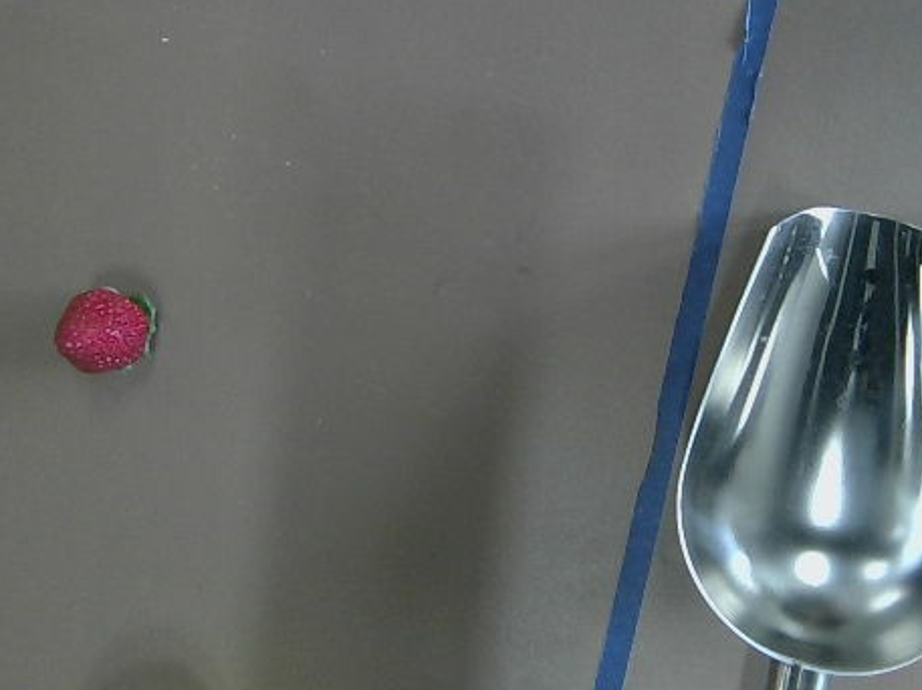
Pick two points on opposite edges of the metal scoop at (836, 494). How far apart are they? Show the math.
Actual span ≈ 15.0 cm
Edges: (836, 208), (836, 674)
Apparent span = 674 − 208 = 466 px
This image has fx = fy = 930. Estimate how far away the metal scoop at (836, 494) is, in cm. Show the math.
Depth = focal length × actual span ÷ apparent span = 930 × 15.0 ÷ 466 = 29.9 cm
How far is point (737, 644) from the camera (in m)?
0.337
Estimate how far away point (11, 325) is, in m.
0.365
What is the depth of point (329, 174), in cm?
34.6
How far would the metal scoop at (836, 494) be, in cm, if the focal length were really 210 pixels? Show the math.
Depth = focal length × actual span ÷ apparent span = 210 × 15.0 ÷ 466 = 6.8 cm
